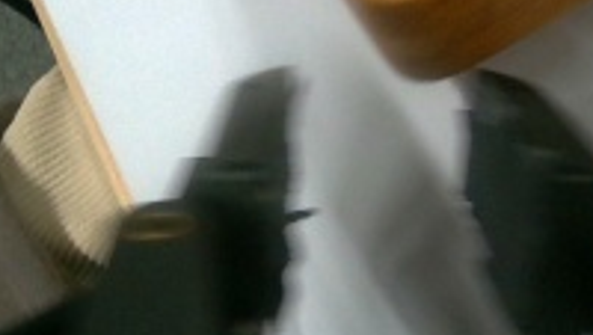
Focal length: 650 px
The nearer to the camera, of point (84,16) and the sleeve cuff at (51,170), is point (84,16).
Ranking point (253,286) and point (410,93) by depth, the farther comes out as point (410,93).
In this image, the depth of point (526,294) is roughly 7.8 cm.
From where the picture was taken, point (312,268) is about 13.0 cm away.
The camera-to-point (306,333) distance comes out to 12.7 cm.
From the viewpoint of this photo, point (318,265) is 13.0 cm away.
